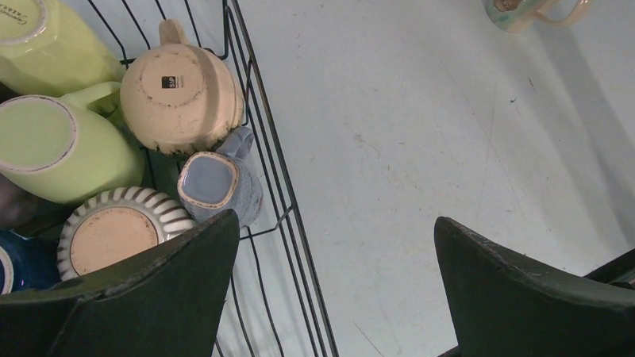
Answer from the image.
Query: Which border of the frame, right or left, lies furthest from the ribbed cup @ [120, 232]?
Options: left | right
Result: right
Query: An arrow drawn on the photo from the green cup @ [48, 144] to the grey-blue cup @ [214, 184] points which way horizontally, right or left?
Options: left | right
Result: right
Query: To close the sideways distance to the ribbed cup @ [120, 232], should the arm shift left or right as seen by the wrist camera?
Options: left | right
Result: left
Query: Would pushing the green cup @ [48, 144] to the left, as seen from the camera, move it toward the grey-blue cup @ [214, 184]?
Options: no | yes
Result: no
